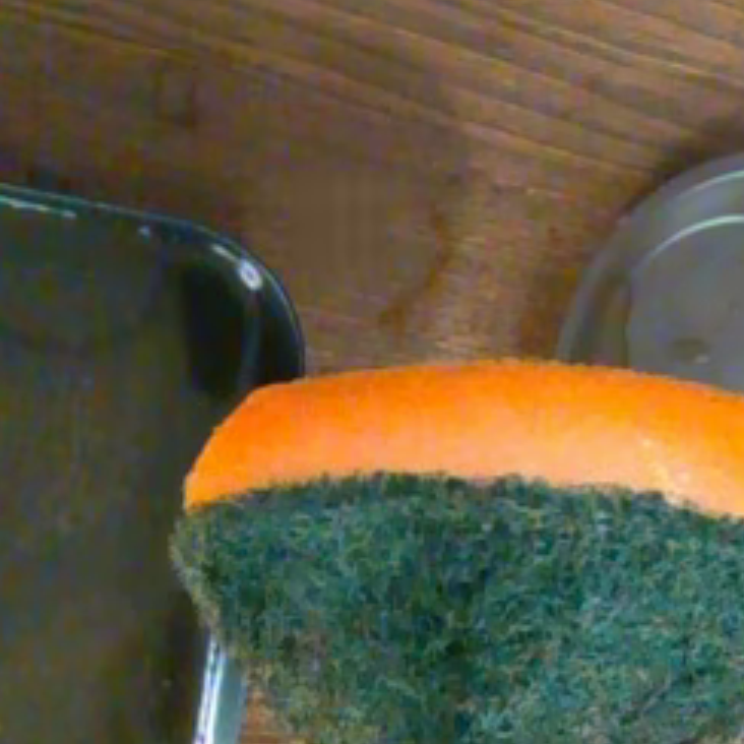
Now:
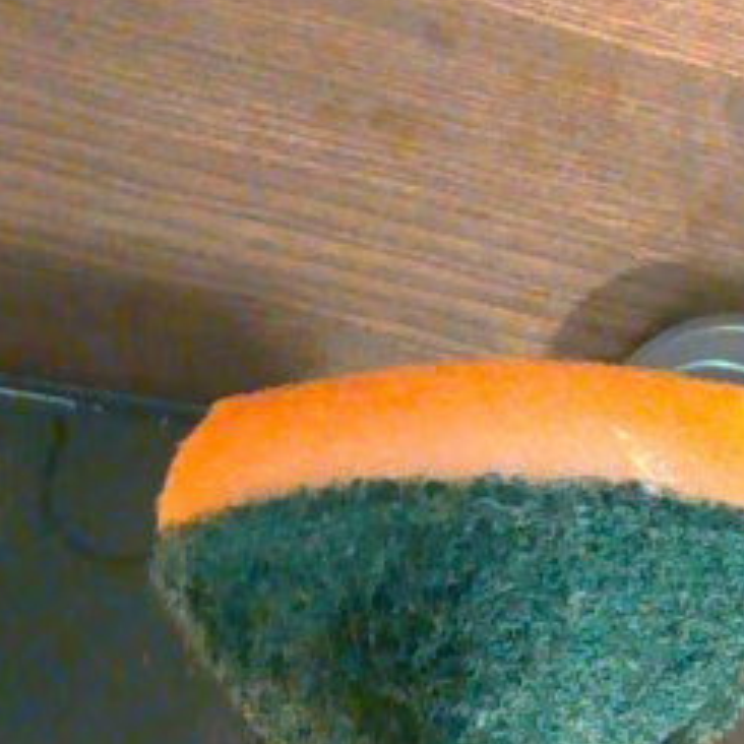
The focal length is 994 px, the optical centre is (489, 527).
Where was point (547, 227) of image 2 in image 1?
out of view
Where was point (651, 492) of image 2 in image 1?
moved
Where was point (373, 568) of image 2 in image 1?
moved
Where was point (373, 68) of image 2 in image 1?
out of view
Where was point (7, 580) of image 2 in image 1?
out of view
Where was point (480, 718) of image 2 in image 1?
moved
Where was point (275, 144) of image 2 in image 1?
out of view
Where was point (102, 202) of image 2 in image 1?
out of view
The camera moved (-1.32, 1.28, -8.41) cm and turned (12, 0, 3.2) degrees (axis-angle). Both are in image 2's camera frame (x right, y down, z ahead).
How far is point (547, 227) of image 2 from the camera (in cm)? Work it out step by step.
Match in image 1: out of view, so can't triangulate
Estimated depth ≈ 31.2 cm
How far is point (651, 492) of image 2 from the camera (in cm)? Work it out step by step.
Match in image 1: it moved, so can't triangulate
Estimated depth ≈ 7.2 cm
